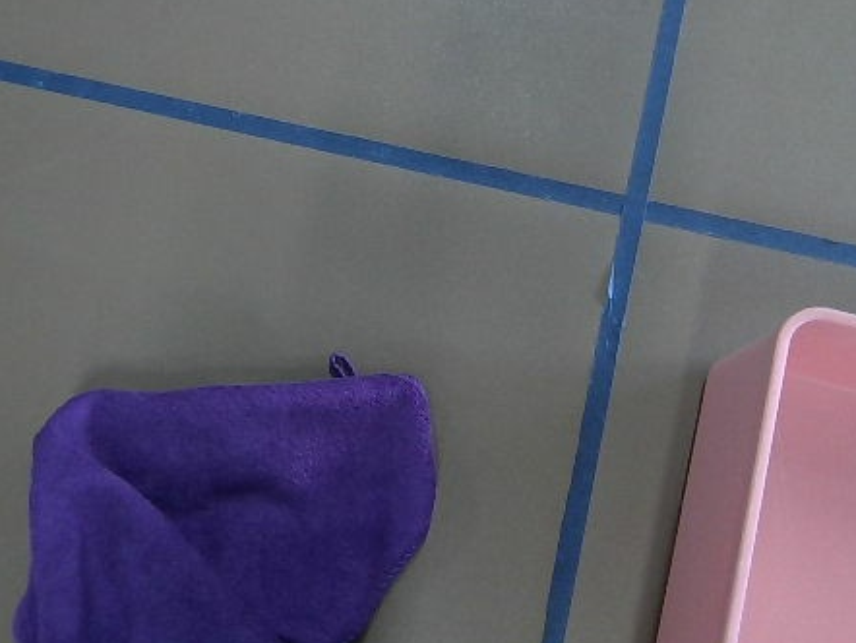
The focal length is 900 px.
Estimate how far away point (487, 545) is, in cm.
38.9
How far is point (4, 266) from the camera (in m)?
0.417
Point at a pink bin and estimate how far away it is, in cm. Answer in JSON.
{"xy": [845, 570], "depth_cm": 37.8}
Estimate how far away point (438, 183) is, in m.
0.420
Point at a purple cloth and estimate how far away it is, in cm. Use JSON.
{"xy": [225, 531], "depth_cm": 37.8}
